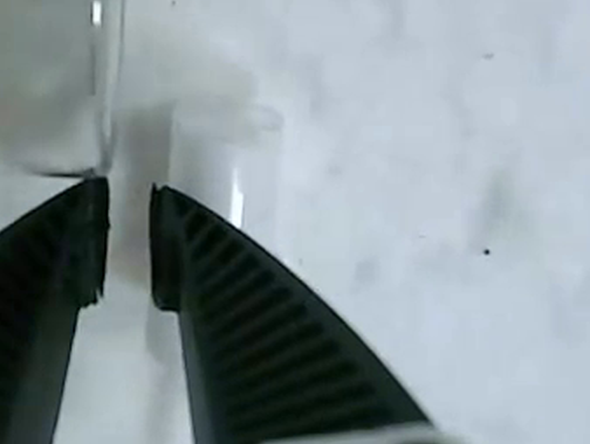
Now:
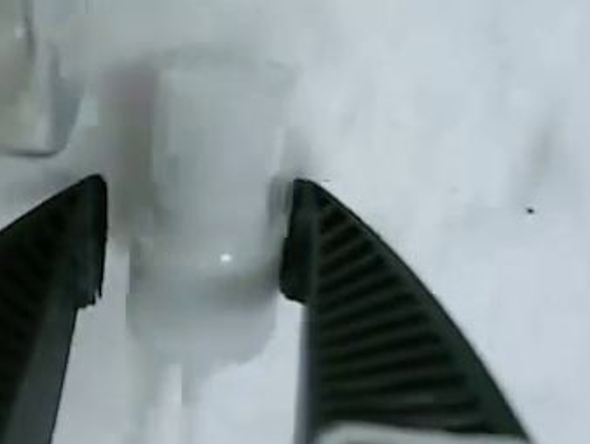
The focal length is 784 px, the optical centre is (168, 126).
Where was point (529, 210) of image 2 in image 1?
[486, 252]
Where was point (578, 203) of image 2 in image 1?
[526, 248]
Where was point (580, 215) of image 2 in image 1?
[528, 259]
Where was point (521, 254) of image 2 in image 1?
[479, 293]
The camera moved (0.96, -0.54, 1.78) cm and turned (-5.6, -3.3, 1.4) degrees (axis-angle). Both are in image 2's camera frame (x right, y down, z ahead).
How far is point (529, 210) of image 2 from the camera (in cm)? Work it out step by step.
Match in image 1: (486, 252)
Lens distortion: small
Corrected for the turn = (486, 252) rotated by (5.6, 3.3, -1.4) degrees = (538, 168)
Shift in y = 168 - 210 = -42 px
Pixels from centre = 168 - 126 = 42 px
Depth = (focal length * move down - pixels from centre * move ahead) / shift = (784 * (-0.54) - 42 * 1.78) / (-42) = (-423.36 - 74.76) / (-42) = -498.12 / (-42) = 11.9 cm
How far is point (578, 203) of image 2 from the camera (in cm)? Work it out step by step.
Match in image 1: (526, 248)
Lens distortion: small
Corrected for the turn = (526, 248) rotated by (5.6, 3.3, -1.4) degrees = (580, 163)
Shift in y = 163 - 203 = -40 px
Pixels from centre = 163 - 126 = 37 px
Depth = (focal length * move down - pixels from centre * move ahead) / shift = (784 * (-0.54) - 37 * 1.78) / (-40) = (-423.36 - 65.86) / (-40) = -489.22 / (-40) = 12.2 cm
